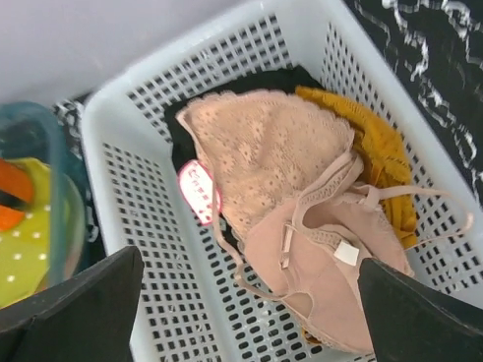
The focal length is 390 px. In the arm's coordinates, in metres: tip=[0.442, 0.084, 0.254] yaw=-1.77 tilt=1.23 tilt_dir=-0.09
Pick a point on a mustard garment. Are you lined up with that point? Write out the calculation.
Mustard garment: pixel (365, 144)
Going straight down, the gripper lands at: (318, 312)
Gap right in the image ≈ 0.053 m
Gap up in the image ≈ 0.109 m
Image right, in the arm's axes = (cos(yaw), sin(yaw)) = (cos(-1.77), sin(-1.77)) = (-0.198, -0.980)
Image up, in the arm's axes = (-sin(yaw), cos(yaw)) = (0.980, -0.198)
Move = gap right * image right + gap up * image up = 0.053 * (-0.198, -0.980) + 0.109 * (0.980, -0.198) = (0.096, -0.074) m
Goal = tip + move = (0.442, 0.084) + (0.096, -0.074) = (0.538, 0.010) m
Distance to move = sqrt(0.096^2 + (-0.074)^2) = 0.121 m
Lined up (within 0.02 m)? 0.121 >= 0.02, so no
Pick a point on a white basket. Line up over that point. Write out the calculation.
White basket: pixel (158, 232)
Going straight down, the gripper lands at: (318, 312)
Gap right in the image ≈ -0.144 m
Gap up in the image ≈ 0.078 m
Image right, in the arm's axes = (cos(yaw), sin(yaw)) = (cos(-1.77), sin(-1.77)) = (-0.198, -0.980)
Image up, in the arm's axes = (-sin(yaw), cos(yaw)) = (0.980, -0.198)
Move = gap right * image right + gap up * image up = -0.144 * (-0.198, -0.980) + 0.078 * (0.980, -0.198) = (0.105, 0.126) m
Goal = tip + move = (0.442, 0.084) + (0.105, 0.126) = (0.547, 0.210) m
Distance to move = sqrt(0.105^2 + 0.126^2) = 0.164 m
Lined up before moving (within 0.02 m)? 0.164 >= 0.02, so no
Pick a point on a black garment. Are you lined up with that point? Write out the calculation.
Black garment: pixel (271, 80)
Going straight down, the gripper lands at: (318, 312)
Gap right in the image ≈ -0.023 m
Gap up in the image ≈ 0.209 m
Image right, in the arm's axes = (cos(yaw), sin(yaw)) = (cos(-1.77), sin(-1.77)) = (-0.198, -0.980)
Image up, in the arm's axes = (-sin(yaw), cos(yaw)) = (0.980, -0.198)
Move = gap right * image right + gap up * image up = -0.023 * (-0.198, -0.980) + 0.209 * (0.980, -0.198) = (0.209, -0.019) m
Goal = tip + move = (0.442, 0.084) + (0.209, -0.019) = (0.651, 0.065) m
Distance to move = sqrt(0.209^2 + (-0.019)^2) = 0.210 m
Lined up (within 0.02 m)? 0.210 >= 0.02, so no
